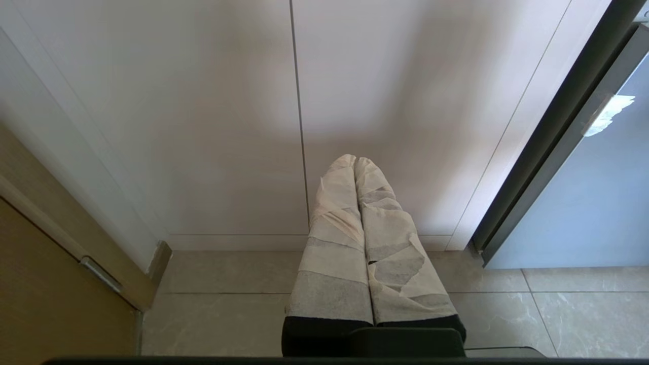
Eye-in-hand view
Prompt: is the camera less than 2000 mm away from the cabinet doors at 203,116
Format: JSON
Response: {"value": true}

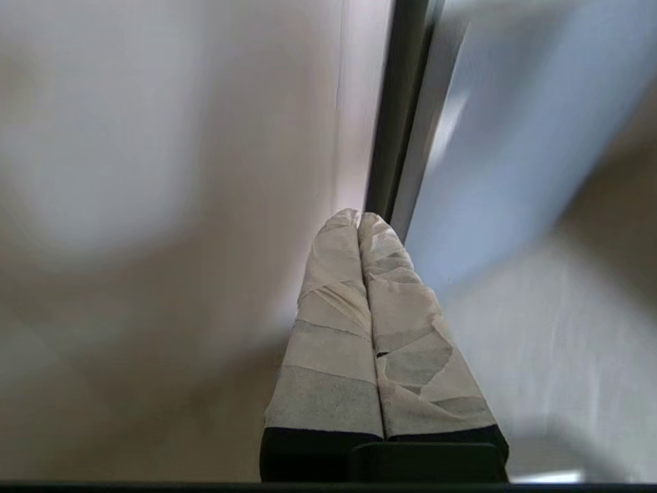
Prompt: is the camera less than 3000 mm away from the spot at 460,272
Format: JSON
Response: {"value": true}

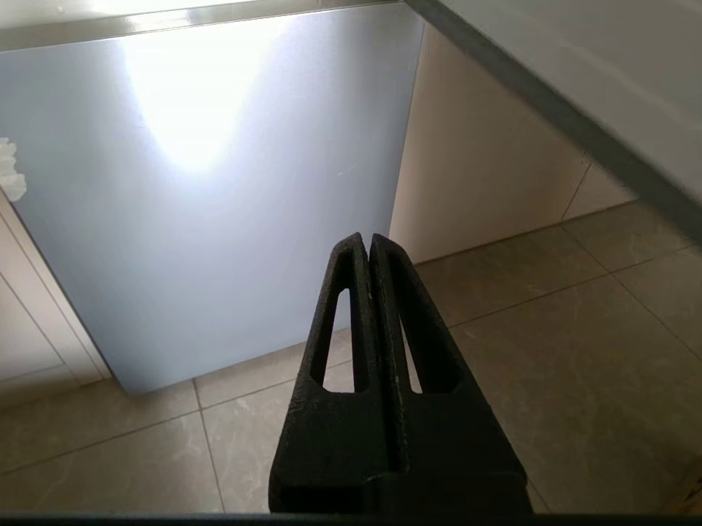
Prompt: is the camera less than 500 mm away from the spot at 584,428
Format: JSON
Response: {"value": false}

